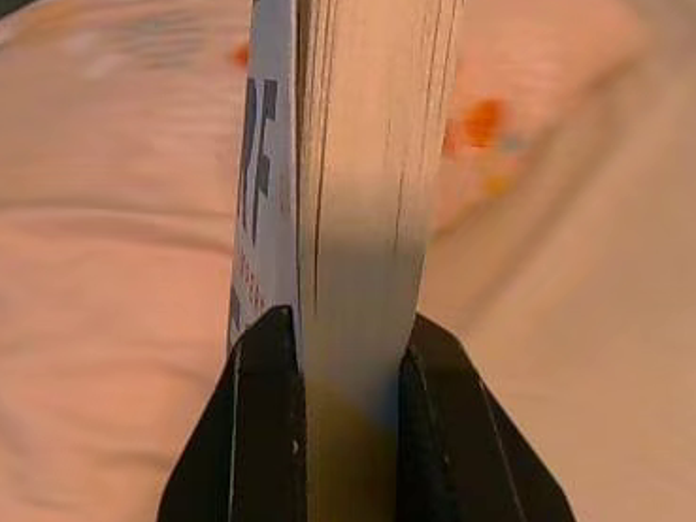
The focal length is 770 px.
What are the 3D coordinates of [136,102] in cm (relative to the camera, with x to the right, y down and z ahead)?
(-12.2, -9.1, 43.5)

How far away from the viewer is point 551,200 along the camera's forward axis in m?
0.534

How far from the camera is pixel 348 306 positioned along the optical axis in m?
0.084

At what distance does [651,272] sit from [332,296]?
442mm

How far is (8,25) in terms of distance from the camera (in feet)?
1.703

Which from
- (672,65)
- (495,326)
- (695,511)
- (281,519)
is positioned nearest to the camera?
(281,519)

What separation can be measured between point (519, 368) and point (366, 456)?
1.249 ft

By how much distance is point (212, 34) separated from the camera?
0.465 m

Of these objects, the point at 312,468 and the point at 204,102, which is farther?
the point at 204,102

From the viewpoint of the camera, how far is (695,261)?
48.8 centimetres

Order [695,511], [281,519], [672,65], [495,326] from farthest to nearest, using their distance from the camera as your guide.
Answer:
1. [672,65]
2. [495,326]
3. [695,511]
4. [281,519]

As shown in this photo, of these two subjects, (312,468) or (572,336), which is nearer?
(312,468)

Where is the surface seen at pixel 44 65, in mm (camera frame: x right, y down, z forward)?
(-193, -125, 471)

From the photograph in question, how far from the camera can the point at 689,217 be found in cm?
51.1

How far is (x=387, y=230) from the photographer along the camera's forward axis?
84 mm

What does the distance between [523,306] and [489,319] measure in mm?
22

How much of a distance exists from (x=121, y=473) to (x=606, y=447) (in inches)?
9.67

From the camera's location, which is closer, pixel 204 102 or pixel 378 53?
pixel 378 53

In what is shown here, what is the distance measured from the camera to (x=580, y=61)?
56.1 centimetres

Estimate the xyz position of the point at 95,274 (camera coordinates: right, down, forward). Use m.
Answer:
(-0.128, 0.007, 0.381)

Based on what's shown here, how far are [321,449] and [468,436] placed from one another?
0.018 m

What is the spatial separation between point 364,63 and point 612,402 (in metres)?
0.390

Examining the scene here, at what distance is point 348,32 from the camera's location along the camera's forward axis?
81 millimetres
